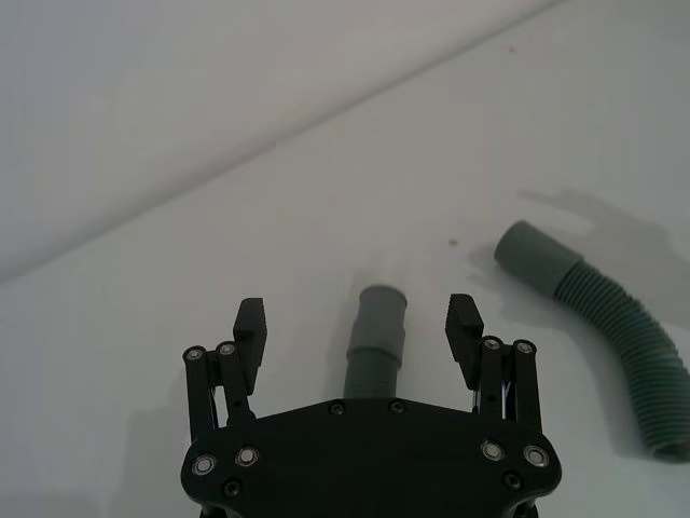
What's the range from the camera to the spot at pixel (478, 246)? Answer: The spot at pixel (478, 246) sits about 0.253 m away.
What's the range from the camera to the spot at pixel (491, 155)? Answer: The spot at pixel (491, 155) sits about 0.316 m away.
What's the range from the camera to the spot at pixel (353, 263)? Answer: The spot at pixel (353, 263) sits about 0.239 m away.
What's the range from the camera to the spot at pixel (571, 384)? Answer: The spot at pixel (571, 384) sits about 0.195 m away.
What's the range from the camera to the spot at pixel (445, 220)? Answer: The spot at pixel (445, 220) sits about 0.267 m away.
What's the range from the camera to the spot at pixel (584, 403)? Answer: The spot at pixel (584, 403) sits about 0.189 m away.
